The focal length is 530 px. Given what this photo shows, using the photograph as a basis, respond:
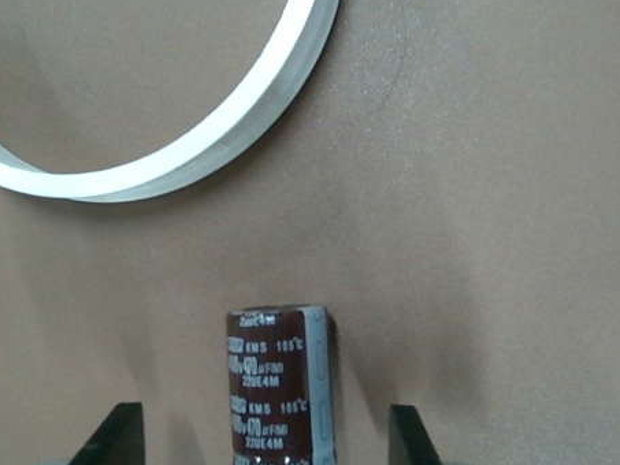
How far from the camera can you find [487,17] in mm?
159

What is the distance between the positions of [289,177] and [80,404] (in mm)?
107

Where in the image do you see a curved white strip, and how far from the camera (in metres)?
(200, 141), 0.147 metres

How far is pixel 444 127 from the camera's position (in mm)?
160

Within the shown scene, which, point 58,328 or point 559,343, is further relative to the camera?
point 58,328

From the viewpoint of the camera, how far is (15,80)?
7.46 inches

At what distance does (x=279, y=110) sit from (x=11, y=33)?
0.109 m

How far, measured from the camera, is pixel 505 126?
15.7 cm

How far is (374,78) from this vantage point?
0.540 feet

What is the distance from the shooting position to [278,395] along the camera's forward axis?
136 mm

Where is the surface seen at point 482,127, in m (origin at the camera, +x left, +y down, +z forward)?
(-0.051, -0.031, 0.158)

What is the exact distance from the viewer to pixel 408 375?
0.160m

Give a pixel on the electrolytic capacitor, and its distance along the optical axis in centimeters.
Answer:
[278, 390], 13.6 centimeters

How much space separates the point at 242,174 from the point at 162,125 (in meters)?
0.033

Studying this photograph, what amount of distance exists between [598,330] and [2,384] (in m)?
0.198

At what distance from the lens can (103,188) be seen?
0.153 meters

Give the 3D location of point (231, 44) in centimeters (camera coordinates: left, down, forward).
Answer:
(2.6, -6.1, 17.4)

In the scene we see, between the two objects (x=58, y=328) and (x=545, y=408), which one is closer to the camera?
(x=545, y=408)
